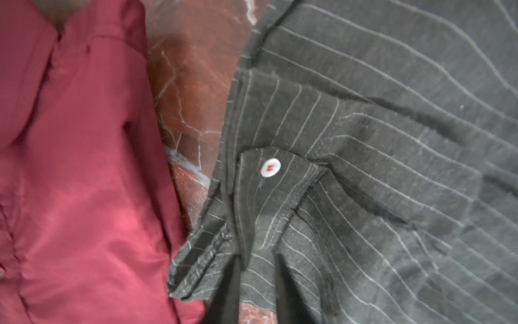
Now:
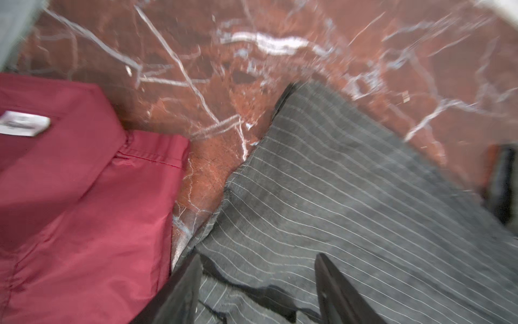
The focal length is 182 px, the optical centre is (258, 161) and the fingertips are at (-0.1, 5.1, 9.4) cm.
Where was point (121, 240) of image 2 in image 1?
[87, 190]
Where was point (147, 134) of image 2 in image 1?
[79, 16]
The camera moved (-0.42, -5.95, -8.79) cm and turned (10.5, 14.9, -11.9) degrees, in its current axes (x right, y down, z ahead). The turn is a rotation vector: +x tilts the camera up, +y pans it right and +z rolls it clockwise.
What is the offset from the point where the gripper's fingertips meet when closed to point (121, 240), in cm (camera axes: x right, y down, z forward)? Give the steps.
In image 1: (87, 190)
Lens distortion: small
With the camera's turn undone = (87, 190) rotated by (-10.5, -14.9, 11.9) degrees = (-53, 185)
Disparity in x = -53 − 121 = -174 px
Pixels from centre = -53 − 258 = -311 px
Depth = (focal length × move right − pixels from centre × move ahead) ÷ disparity = (182 × (-0.42) − (-311) × (-8.79)) ÷ (-174) = (-76.44 − 2733.69) ÷ (-174) = -2810.13 ÷ (-174) = 16.2 cm
Right of the camera ≈ -12.2 cm
Down from the camera ≈ 6.6 cm
From the fingertips = (right, down, depth) − fingertips = (-12.2, 6.6, 16.2) − (-0.1, 5.1, 9.4) = (-12.1, 1.5, 6.8) cm
Between the fingers? no
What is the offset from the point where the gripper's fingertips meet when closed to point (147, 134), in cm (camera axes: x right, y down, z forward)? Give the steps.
In image 1: (79, 16)
Lens distortion: small
With the camera's turn undone = (79, 16) rotated by (-10.5, -14.9, 11.9) degrees = (40, -12)
Disparity in y = -12 − 134 = -146 px
Pixels from centre = -12 − 161 = -173 px
Depth = (focal length × move down − pixels from centre × move ahead) ÷ disparity = (182 × (-5.95) − (-173) × (-8.79)) ÷ (-146) = (-1082.9 − 1520.67) ÷ (-146) = -2603.57 ÷ (-146) = 17.8 cm
Right of the camera ≈ -10.8 cm
Down from the camera ≈ -2.5 cm
From the fingertips = (right, down, depth) − fingertips = (-10.8, -2.5, 17.8) − (-0.1, 5.1, 9.4) = (-10.7, -7.6, 8.4) cm
Between the fingers? no
